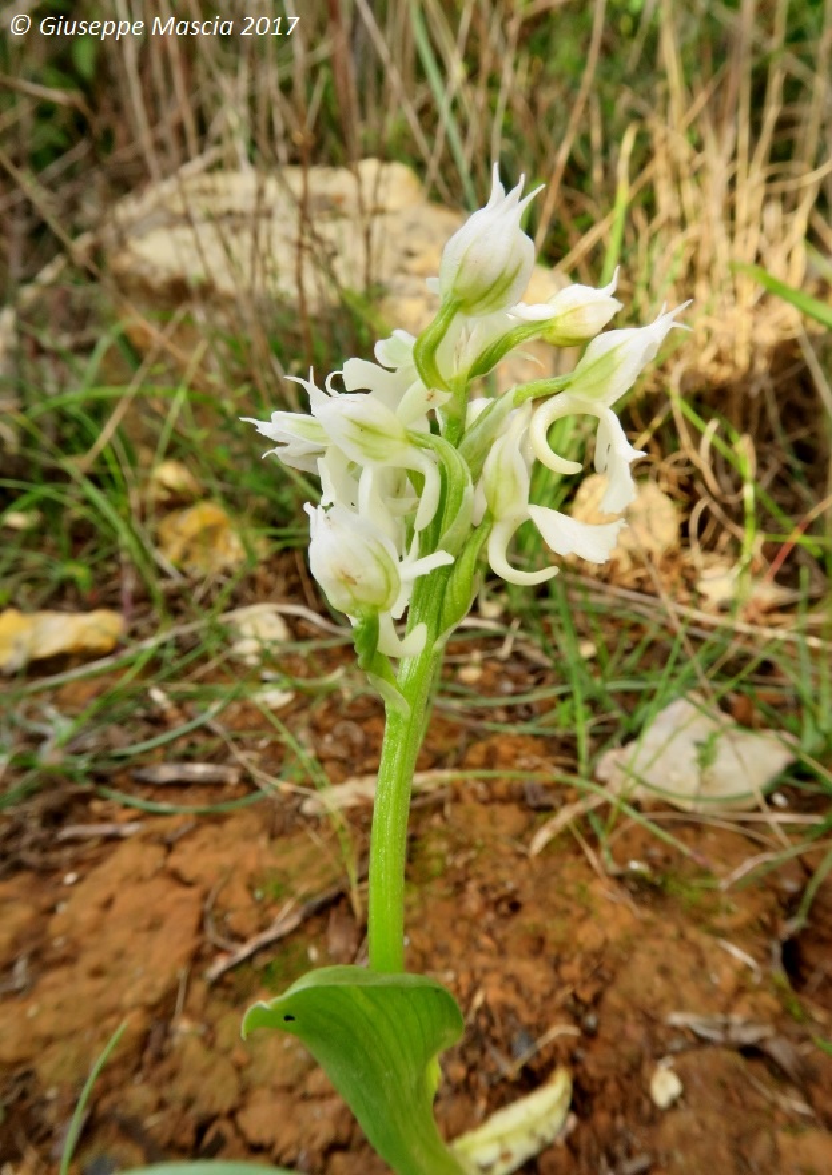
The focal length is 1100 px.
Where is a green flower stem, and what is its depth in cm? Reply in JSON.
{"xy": [399, 808], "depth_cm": 18.2}
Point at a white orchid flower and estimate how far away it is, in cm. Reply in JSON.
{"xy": [598, 398], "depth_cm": 18.1}
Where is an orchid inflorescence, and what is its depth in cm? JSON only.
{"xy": [454, 443], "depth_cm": 18.4}
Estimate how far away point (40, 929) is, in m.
0.245
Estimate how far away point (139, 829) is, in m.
0.271
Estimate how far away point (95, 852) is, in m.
0.267
